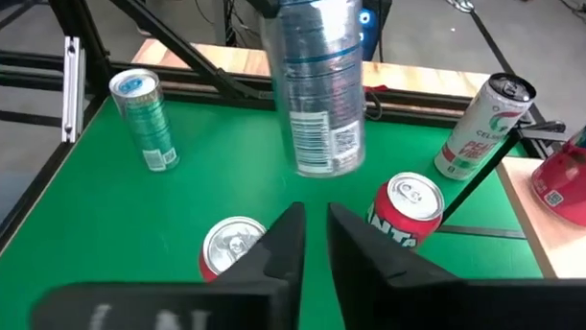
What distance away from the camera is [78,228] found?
375 mm

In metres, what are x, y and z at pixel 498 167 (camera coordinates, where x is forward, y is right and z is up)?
(0.304, 0.202, -0.002)

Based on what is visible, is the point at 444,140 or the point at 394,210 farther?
the point at 444,140

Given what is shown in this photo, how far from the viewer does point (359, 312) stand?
0.075 metres

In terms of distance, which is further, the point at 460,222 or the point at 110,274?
the point at 460,222

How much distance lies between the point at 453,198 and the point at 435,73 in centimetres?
32.3

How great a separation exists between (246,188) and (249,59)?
1.039 ft

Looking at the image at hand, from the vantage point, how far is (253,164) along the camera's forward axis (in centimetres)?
46.1

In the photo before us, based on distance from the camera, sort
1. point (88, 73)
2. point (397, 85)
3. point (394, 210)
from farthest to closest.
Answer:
point (397, 85) → point (88, 73) → point (394, 210)

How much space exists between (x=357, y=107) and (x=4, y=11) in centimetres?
320.5

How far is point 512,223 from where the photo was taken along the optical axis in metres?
0.431

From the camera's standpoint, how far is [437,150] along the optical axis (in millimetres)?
508

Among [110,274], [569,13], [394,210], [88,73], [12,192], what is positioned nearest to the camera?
[394,210]

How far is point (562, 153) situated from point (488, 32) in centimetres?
295.1

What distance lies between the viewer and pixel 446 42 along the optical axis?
2431 mm

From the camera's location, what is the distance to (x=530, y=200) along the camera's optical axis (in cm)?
27.0

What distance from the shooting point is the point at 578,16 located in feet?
9.452

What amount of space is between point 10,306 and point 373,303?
0.413 m

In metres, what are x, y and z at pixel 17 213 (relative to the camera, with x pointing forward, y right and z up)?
(0.372, -0.334, -0.059)

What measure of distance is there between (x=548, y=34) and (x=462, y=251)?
321.5 cm

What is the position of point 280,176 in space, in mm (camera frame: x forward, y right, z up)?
(451, -18, -16)

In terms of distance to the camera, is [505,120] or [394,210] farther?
[505,120]

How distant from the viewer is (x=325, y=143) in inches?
6.99
